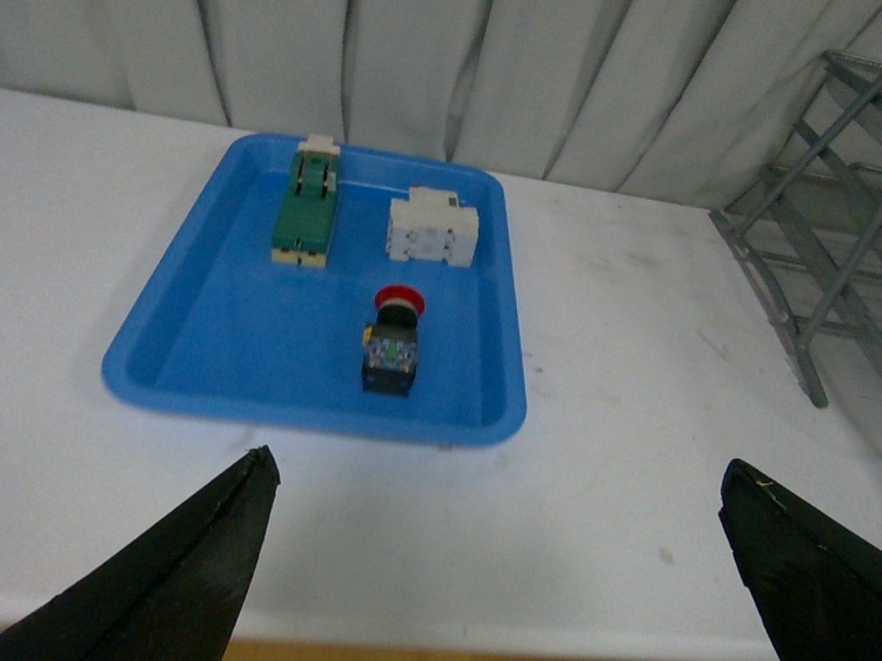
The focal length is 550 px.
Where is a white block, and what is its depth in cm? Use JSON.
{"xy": [433, 230], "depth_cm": 46.2}
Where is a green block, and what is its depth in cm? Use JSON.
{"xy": [306, 207], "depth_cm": 45.9}
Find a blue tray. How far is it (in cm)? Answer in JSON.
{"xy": [193, 343], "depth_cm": 38.2}
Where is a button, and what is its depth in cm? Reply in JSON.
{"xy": [393, 340], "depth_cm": 37.4}
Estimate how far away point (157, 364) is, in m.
0.357
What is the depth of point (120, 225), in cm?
45.1
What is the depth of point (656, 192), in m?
0.627
